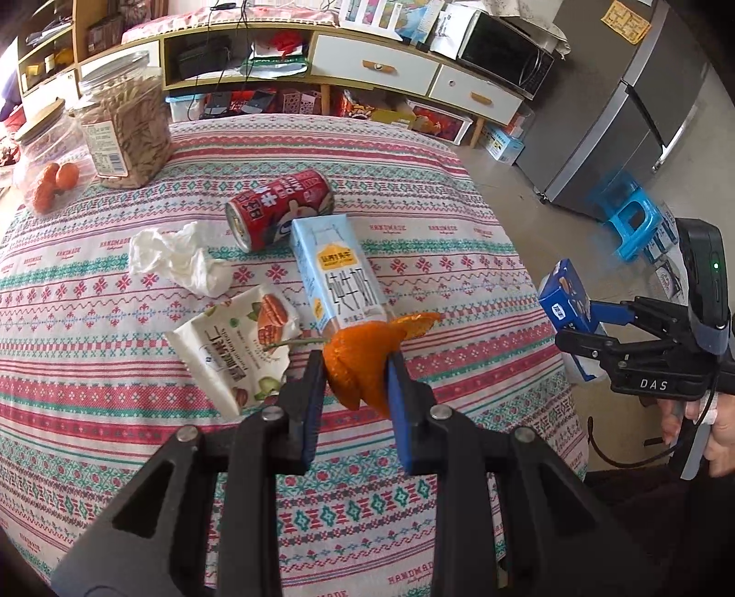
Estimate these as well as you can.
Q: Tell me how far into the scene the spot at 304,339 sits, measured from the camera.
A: The camera is 20.5 cm from the spot at 304,339.
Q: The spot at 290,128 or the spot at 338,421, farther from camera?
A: The spot at 290,128.
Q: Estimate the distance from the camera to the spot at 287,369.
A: I'd say 19.1 cm.
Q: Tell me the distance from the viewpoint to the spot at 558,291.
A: 16.7 cm from the camera.
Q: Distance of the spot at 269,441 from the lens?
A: Depth: 6.6 cm.
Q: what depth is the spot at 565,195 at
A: I'd say 107.0 cm.
